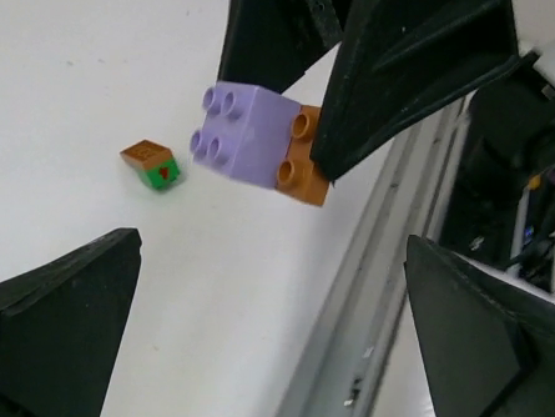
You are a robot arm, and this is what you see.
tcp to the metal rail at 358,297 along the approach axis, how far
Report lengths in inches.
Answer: 5.0 inches
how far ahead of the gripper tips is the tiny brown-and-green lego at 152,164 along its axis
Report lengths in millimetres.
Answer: 231 millimetres
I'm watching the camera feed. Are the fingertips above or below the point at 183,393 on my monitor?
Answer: above
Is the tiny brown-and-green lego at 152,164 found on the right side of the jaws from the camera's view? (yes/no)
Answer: no
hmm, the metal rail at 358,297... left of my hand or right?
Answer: right
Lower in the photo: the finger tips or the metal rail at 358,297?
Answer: the metal rail at 358,297
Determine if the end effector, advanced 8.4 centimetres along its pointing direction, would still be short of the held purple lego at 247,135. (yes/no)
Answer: no
